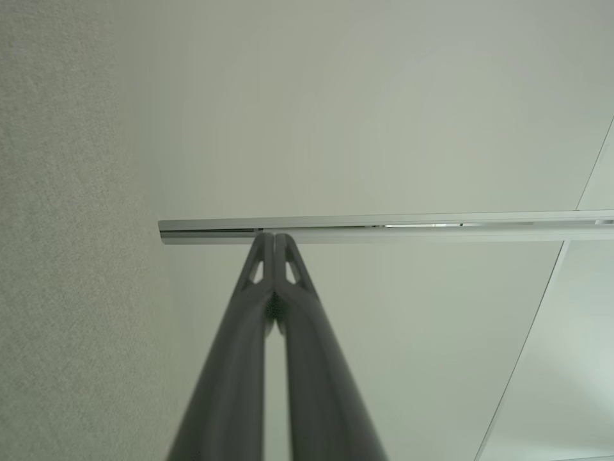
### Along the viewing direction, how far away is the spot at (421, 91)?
62 cm.

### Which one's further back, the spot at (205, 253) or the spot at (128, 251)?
The spot at (205, 253).

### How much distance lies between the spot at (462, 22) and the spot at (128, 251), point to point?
65 cm.

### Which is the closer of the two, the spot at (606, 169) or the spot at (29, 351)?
The spot at (29, 351).

